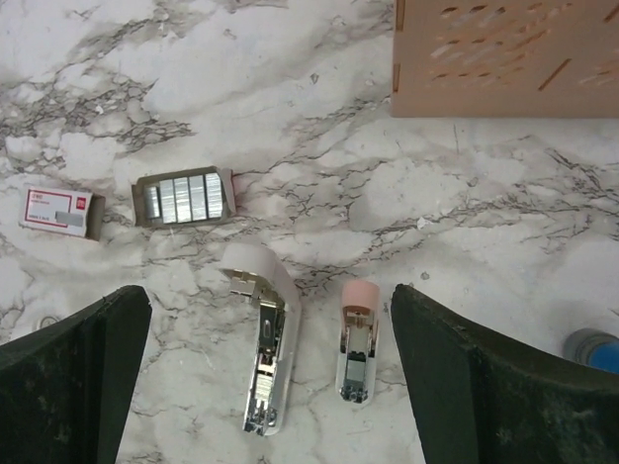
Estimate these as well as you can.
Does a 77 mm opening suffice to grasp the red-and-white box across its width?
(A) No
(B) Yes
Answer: (B)
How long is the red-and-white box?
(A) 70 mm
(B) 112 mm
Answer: (A)
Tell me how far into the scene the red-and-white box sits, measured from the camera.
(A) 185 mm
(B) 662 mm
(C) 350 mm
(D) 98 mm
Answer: (C)
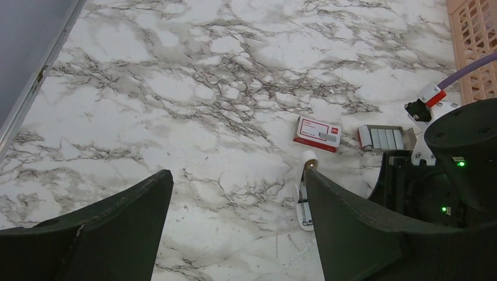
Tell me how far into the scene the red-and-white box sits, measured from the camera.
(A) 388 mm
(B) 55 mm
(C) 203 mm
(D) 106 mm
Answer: (A)
